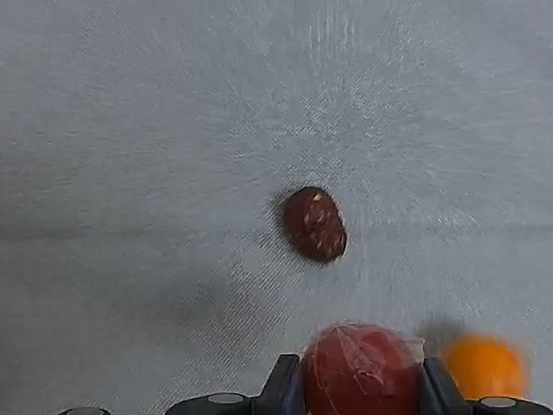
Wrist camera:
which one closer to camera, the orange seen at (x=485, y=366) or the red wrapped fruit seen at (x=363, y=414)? red wrapped fruit
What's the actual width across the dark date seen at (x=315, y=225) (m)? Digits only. 0.025
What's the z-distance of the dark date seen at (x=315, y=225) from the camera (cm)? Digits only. 25.5
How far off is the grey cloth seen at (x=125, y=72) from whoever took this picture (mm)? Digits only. 263
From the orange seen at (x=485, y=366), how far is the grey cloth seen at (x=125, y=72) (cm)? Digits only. 19.5
